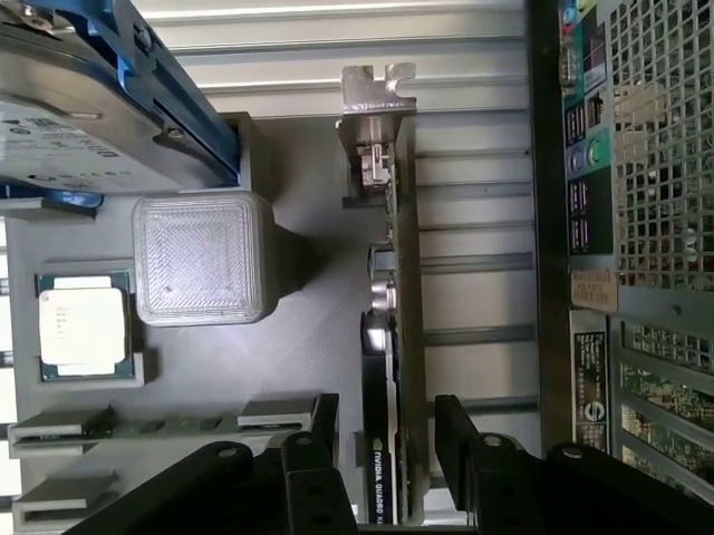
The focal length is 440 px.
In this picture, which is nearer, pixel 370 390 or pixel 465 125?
pixel 370 390

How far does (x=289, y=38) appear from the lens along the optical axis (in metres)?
0.236

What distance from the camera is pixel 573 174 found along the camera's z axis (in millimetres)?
209

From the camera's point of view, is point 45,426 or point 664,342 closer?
point 664,342

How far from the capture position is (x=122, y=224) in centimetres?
22.8

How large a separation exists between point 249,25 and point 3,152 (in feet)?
0.462

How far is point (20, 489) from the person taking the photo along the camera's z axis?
237mm

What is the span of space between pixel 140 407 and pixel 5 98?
0.558 ft

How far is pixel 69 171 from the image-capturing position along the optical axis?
176mm

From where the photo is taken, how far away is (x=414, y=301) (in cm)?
23.2

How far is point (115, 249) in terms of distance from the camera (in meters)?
0.229

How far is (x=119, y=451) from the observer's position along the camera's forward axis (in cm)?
23.0

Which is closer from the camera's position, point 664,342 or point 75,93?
point 75,93

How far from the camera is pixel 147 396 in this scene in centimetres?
23.1

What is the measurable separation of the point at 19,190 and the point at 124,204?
0.044 meters

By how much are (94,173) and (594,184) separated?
21.4cm

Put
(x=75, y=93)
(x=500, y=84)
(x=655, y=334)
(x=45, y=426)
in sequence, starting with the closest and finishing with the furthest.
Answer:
1. (x=75, y=93)
2. (x=655, y=334)
3. (x=45, y=426)
4. (x=500, y=84)

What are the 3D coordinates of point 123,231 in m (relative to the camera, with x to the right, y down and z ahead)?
(-0.122, -0.021, 0.228)

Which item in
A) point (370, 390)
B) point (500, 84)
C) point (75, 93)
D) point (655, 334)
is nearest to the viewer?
point (75, 93)

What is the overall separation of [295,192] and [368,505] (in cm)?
15.0

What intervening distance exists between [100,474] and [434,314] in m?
0.196

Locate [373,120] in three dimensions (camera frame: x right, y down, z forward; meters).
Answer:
(0.004, -0.041, 0.120)

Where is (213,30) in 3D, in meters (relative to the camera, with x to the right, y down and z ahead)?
(-0.078, -0.131, 0.236)
